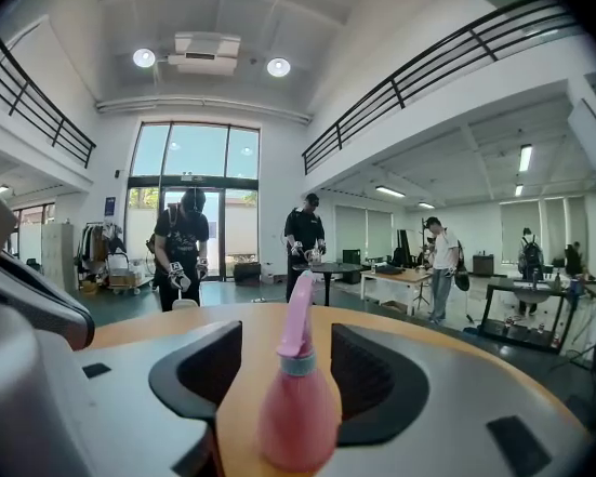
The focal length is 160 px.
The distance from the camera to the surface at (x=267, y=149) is 3719 mm.
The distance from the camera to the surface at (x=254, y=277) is 3217 mm.
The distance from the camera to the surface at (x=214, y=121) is 3329 mm.
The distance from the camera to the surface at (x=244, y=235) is 3658 mm.
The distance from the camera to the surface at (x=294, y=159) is 3988 mm.
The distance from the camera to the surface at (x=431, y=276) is 2072 mm.
